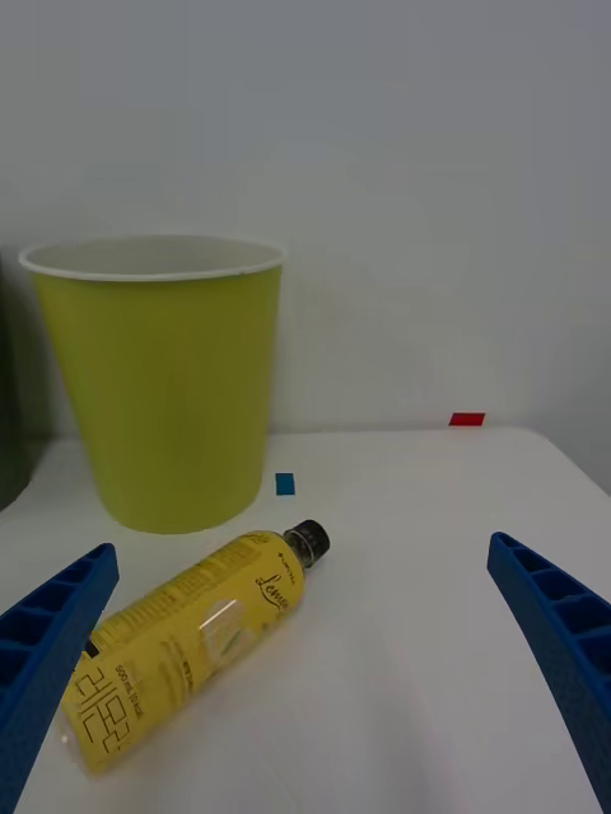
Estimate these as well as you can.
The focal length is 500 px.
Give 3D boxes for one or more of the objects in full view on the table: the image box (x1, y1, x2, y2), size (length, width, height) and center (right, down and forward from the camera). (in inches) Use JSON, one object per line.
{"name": "yellow lemon drink bottle", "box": [61, 520, 330, 773], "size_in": [7.8, 1.9, 2.6], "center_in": [-2.1, 5.4, 12.5]}

